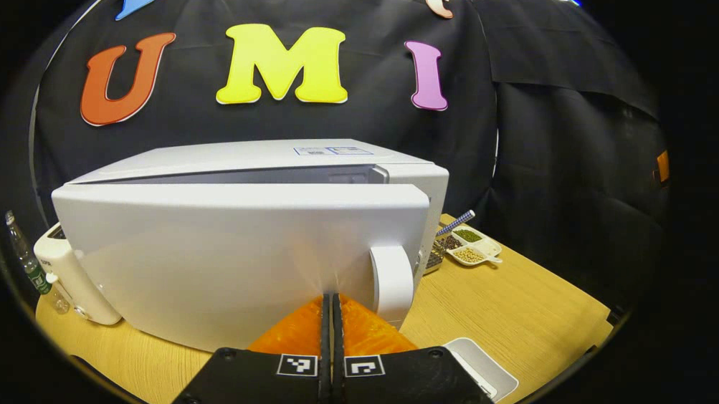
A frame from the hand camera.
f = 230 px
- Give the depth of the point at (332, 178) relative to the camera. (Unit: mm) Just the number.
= 186
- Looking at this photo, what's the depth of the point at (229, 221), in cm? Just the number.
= 10.5
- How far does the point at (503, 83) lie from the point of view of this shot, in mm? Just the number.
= 693
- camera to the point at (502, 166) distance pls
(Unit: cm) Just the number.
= 82.6
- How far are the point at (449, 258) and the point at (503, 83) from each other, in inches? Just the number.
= 33.0
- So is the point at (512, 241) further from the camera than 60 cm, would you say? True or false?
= True
